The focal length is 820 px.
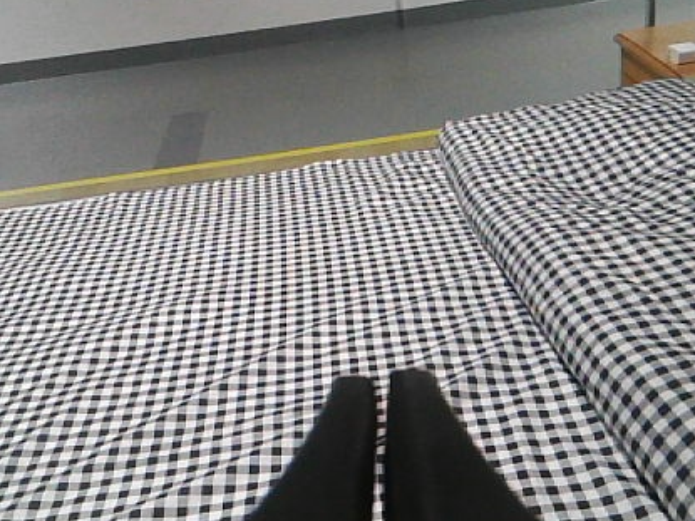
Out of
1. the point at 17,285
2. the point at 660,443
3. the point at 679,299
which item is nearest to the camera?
the point at 660,443

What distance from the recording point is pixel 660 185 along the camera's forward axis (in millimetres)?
1078

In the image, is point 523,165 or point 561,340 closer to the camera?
point 561,340

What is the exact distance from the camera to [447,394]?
85.5 centimetres

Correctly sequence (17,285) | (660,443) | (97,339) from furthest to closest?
(17,285) → (97,339) → (660,443)

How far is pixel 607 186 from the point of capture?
112.0 centimetres

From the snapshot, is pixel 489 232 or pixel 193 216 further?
pixel 193 216

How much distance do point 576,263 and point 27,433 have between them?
0.618 meters

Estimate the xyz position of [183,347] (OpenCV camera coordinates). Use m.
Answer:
(-0.196, 0.104, 1.013)

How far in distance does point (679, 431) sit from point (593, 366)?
13.2 cm

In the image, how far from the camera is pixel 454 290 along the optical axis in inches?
41.04

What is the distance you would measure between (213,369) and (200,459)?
0.154 metres

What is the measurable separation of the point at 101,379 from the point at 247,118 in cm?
260.3

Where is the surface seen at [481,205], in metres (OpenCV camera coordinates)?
(0.187, -0.077, 1.152)

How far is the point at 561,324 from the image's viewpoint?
0.865m

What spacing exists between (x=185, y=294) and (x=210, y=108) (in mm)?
2657

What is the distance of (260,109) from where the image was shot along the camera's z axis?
11.710 feet

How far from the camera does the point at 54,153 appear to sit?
335.9 centimetres

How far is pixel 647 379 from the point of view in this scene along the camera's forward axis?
28.55 inches

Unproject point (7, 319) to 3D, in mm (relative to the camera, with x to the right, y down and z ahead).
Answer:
(-452, 77, 1140)

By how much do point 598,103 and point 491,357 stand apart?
0.661 m

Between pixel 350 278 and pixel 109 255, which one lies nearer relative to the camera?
pixel 350 278

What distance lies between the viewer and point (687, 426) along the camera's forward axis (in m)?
0.669
